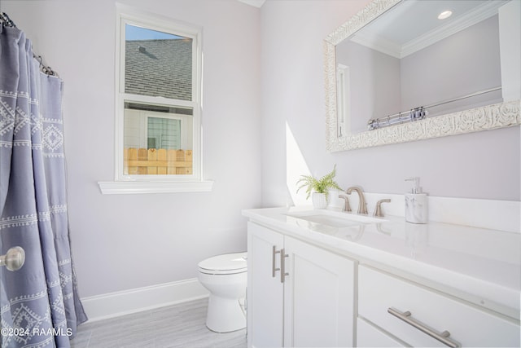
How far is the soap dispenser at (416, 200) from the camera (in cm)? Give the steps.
Edges: (416, 177), (416, 223)
True size ≈ 19.4 cm
Apparent size = 223 - 177 = 46 px
Focal length ≈ 260 px
Depth = focal length * true size / apparent size = 260 * 19.4 / 46 = 109.7 cm
